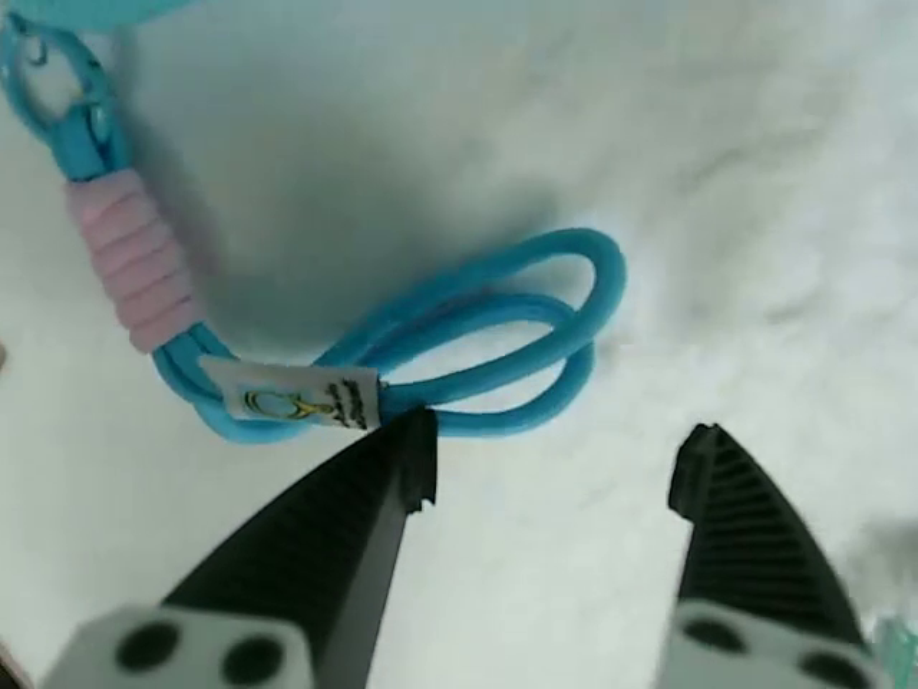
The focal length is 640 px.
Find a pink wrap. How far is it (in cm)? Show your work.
Position in the image: (131, 264)
Opposite edges: (98, 180), (175, 334)
Span in the image = sqrt((175 - 98)^2 + (334 - 180)^2) = 172 px
Physical span ≈ 3.2 cm
Depth = focal length * physical span / span in the image = 640 * 3.2 / 172 = 11.9 cm
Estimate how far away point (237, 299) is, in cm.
13.5
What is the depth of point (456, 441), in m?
0.15
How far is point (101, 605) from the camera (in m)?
0.17
